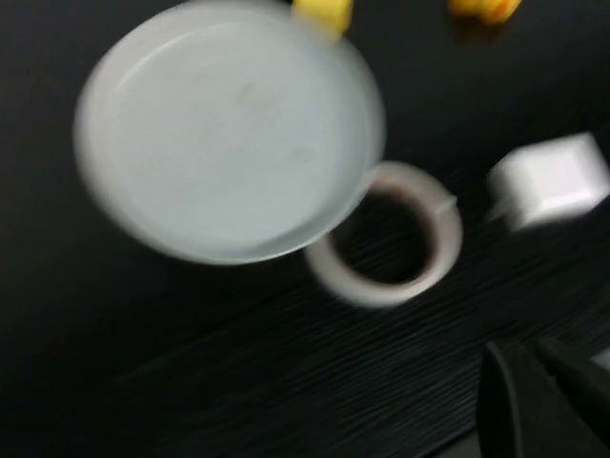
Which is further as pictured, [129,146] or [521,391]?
[129,146]

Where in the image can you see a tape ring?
(386, 234)

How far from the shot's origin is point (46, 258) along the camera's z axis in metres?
0.388

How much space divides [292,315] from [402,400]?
3.45 inches

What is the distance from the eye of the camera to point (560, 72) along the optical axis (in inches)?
17.25

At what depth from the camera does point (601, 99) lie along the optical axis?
0.430 m

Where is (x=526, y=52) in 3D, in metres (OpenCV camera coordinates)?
(0.171, -0.140, 0.442)

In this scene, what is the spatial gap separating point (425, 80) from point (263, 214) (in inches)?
6.44

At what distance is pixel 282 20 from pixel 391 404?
10.93 inches

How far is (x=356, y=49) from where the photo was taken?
44.2 cm

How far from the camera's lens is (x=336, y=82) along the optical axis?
1.376ft

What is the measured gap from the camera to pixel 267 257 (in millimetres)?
368

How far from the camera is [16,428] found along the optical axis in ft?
1.165

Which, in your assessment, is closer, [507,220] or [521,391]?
[521,391]

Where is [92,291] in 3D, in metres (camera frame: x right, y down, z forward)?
(-0.137, 0.036, 0.380)

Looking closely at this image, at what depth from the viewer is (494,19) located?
0.451m

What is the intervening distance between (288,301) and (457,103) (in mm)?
194
